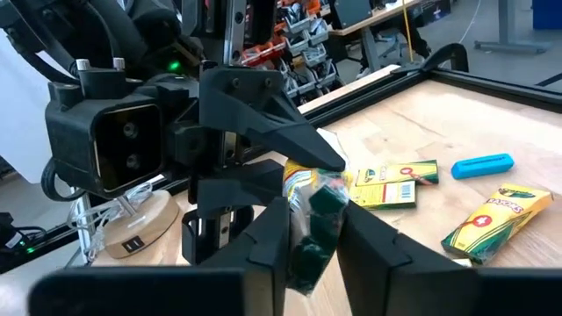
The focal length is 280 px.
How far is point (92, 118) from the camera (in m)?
0.130
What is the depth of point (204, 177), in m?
0.171
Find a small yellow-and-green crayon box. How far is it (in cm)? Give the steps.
Position in the image: (418, 171)
Edges: (358, 180), (437, 171)
Span in pixels = √((437 − 358)² + (180 − 171)²) = 80 px
Real span ≈ 9.5 cm
Distance = focal length × real span / span in pixels = 280 × 9.5 / 80 = 33.2 cm
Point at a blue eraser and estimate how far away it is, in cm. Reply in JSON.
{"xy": [488, 165], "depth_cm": 30.9}
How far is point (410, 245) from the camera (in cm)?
6.7
